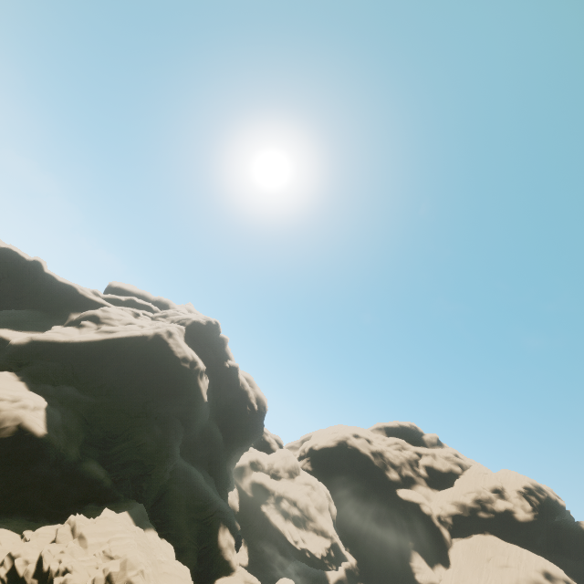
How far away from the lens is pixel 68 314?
44.5 meters

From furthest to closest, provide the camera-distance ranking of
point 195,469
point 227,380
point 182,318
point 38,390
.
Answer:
point 227,380 > point 182,318 > point 195,469 > point 38,390

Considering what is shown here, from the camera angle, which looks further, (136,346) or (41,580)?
(136,346)

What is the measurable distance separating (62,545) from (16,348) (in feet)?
75.7

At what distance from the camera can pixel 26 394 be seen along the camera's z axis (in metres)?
26.9

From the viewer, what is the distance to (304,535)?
6675 centimetres

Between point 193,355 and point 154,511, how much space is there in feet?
66.6

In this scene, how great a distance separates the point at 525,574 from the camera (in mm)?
75562

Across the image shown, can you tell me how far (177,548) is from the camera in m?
34.3

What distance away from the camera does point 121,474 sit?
31.7 meters

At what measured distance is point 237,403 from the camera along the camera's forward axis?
62.5 metres

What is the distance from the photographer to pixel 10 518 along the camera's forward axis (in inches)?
890

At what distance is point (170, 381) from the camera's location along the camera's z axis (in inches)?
1633

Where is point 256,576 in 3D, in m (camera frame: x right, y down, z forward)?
(-7.70, 62.30, 64.00)

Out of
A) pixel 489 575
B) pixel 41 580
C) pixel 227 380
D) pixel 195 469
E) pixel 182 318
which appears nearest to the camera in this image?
pixel 41 580

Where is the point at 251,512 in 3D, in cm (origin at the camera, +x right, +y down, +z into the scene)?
(-1049, 5693, 7544)

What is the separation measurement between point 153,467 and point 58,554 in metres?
17.4

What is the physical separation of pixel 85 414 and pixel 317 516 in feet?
211

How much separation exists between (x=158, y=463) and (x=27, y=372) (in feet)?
58.0

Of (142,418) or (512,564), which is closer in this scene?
(142,418)

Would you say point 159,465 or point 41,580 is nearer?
point 41,580

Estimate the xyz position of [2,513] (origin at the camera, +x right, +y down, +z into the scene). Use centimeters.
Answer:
(-2287, 1747, 2305)

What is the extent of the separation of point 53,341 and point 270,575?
71.4m
